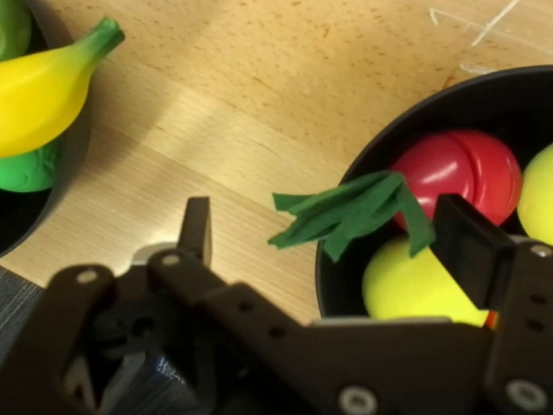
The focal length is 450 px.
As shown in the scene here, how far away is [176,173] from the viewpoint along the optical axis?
262mm

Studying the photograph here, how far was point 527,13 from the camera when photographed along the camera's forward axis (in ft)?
0.71

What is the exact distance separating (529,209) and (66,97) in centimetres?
19.5

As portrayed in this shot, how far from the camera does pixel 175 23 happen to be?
0.25m

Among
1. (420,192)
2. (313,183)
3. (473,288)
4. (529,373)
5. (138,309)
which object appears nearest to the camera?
(529,373)

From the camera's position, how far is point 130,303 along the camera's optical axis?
10.1 cm

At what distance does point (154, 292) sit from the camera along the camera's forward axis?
106mm

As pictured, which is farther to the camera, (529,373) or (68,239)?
(68,239)

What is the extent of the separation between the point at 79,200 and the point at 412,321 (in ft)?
0.78

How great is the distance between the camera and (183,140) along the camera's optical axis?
0.26m

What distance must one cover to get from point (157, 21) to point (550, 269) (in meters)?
0.22

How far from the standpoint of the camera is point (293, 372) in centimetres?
7.2

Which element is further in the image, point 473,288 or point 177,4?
point 177,4

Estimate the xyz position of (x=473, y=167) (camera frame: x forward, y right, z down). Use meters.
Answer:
(0.189, 0.080, -0.016)

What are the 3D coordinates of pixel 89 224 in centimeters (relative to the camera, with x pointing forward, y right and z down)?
(28.0, -11.7, 1.0)

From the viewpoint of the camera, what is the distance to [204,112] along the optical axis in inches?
9.94

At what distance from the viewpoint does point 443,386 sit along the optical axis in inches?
3.10

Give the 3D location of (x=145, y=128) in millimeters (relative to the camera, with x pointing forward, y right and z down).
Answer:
(261, -76, -46)

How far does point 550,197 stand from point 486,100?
4.6 cm

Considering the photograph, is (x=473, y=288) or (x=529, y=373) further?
(x=473, y=288)

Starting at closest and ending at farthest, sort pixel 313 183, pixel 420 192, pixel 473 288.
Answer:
pixel 473 288, pixel 420 192, pixel 313 183

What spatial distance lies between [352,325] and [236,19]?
0.641ft

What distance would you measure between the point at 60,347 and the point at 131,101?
0.20 meters
